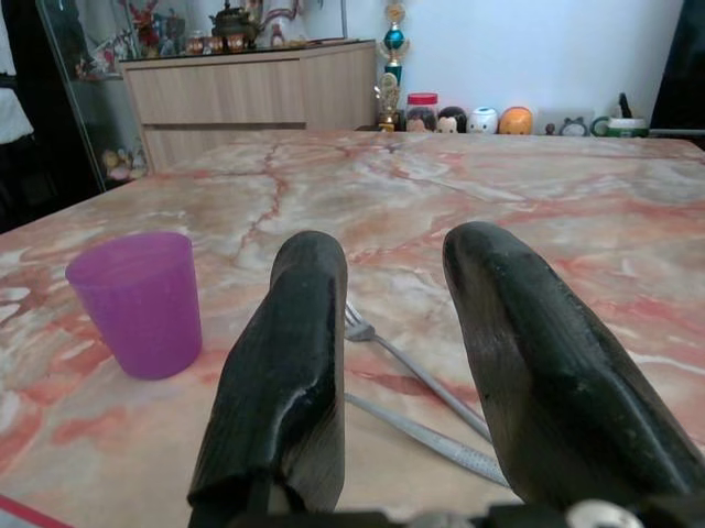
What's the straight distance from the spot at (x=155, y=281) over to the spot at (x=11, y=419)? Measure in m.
Just about 0.129 m.
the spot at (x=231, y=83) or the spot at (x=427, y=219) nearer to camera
The spot at (x=427, y=219).
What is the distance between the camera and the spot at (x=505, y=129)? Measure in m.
It's roughly 1.469 m from the lens.
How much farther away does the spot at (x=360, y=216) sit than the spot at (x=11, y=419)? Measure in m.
Just about 0.266 m.
